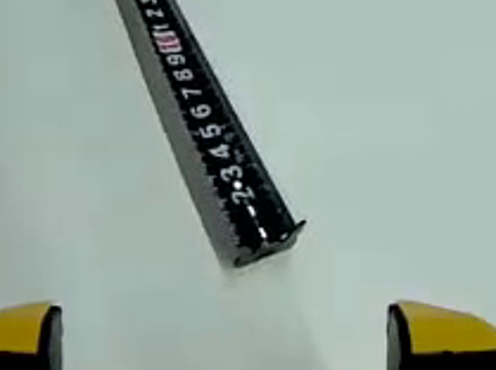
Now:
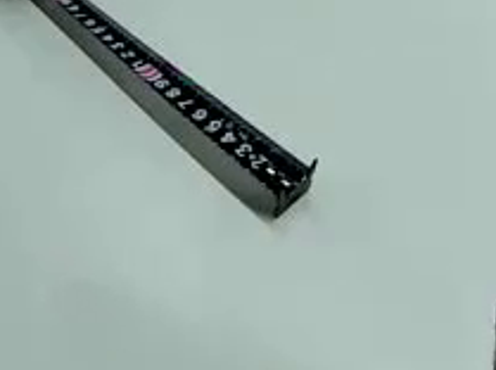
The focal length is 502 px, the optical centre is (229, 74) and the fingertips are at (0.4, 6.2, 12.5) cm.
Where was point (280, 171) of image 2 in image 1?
[261, 216]
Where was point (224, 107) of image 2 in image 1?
[230, 112]
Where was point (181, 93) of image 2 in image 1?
[192, 78]
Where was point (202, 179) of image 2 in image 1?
[180, 190]
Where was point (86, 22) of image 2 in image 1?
out of view
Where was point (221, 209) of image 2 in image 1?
[187, 235]
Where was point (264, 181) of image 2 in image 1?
[236, 223]
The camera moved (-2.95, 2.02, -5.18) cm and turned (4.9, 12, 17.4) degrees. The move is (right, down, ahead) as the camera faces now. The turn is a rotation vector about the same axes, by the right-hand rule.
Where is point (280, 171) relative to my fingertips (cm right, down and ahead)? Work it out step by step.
Same point in image 1: (261, 216)
Lens distortion: small
With the camera's turn undone = (261, 216) rotated by (-4.9, -12, -17.4) degrees = (205, 262)
Disparity in y = 262 - 171 = 91 px
Pixels from centre = 262 - 74 = 188 px
Depth = (focal length * move down - pixels from centre * move ahead) / disparity = (502 * 2.02 - 188 * (-5.18)) / 91 = (1014.04 - (-973.84)) / 91 = 1987.88 / 91 = 21.8 cm
Right of the camera = (x - centre x) * depth / focal length = (280 - 229) * 21.8 / 502 = 2.2 cm
Down from the camera = (y - centre y) * depth / focal length = (171 - 74) * 21.8 / 502 = 4.2 cm
From the fingertips = (right, down, depth) - fingertips = (2.2, 4.2, 21.8) - (0.4, 6.2, 12.5) = (1.8, -2.0, 9.3) cm
If I closed now, would that point be between the fingertips? no
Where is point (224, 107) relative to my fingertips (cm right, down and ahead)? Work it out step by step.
Same point in image 1: (230, 112)
Lens distortion: small
With the camera's turn undone = (230, 112) rotated by (-4.9, -12, -17.4) degrees = (143, 170)
Disparity in x = 143 - 224 = -81 px
Pixels from centre = 143 - 229 = -86 px
Depth = (focal length * move right - pixels from centre * move ahead) / disparity = (502 * (-2.95) - (-86) * (-5.18)) / (-81) = (-1480.9 - 445.48) / (-81) = -1926.38 / (-81) = 23.8 cm
Right of the camera = (x - centre x) * depth / focal length = (224 - 229) * 23.8 / 502 = -0.2 cm
Down from the camera = (y - centre y) * depth / focal length = (107 - 74) * 23.8 / 502 = 1.6 cm
From the fingertips = (right, down, depth) - fingertips = (-0.2, 1.6, 23.8) - (0.4, 6.2, 12.5) = (-0.6, -4.6, 11.3) cm
If I closed now, would that point be between the fingertips? no
